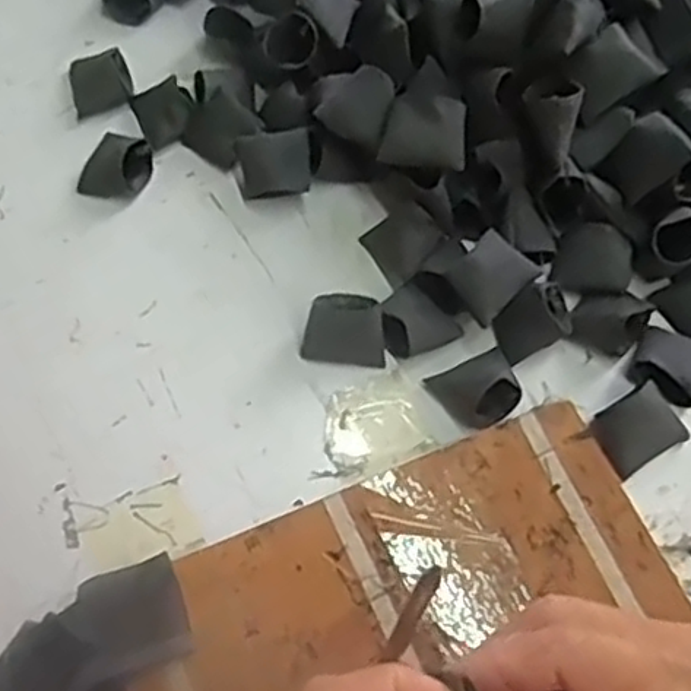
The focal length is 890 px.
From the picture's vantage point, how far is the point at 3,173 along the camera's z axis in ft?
1.72

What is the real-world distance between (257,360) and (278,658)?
15.8 centimetres

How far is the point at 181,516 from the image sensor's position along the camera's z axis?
0.44 meters

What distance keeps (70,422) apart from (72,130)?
0.19 m

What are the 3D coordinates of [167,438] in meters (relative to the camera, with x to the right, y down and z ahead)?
(-0.094, 0.049, 0.459)

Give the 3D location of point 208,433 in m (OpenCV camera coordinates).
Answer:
(-0.072, 0.046, 0.462)

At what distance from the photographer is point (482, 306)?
47.2 cm

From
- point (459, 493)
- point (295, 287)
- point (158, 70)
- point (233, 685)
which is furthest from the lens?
point (158, 70)

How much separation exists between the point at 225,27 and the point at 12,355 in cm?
23.9

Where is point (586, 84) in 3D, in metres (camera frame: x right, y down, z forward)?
(0.126, -0.137, 0.485)

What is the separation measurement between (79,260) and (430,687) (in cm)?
34.6

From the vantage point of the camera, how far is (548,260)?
19.75 inches

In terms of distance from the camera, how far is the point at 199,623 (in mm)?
406

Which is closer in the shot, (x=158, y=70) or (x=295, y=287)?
(x=295, y=287)

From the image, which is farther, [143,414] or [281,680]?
[143,414]

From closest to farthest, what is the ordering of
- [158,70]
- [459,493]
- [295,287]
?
[459,493]
[295,287]
[158,70]

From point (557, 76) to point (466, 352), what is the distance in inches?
6.03

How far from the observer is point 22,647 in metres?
0.39

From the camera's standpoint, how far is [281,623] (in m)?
0.41

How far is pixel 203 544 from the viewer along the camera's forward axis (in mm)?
434

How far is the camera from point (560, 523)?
0.44m

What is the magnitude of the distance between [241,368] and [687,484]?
23.9cm
